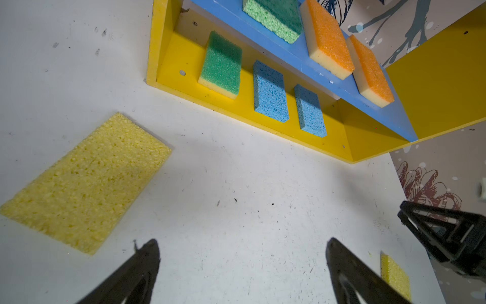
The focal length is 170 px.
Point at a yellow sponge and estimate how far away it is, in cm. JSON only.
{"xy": [73, 204], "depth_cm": 15.6}
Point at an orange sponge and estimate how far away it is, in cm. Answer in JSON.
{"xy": [373, 88], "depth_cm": 26.3}
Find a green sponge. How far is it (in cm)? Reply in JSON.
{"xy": [221, 68], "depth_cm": 29.9}
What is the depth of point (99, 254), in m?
0.16
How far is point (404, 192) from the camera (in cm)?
63.7
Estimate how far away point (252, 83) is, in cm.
35.9
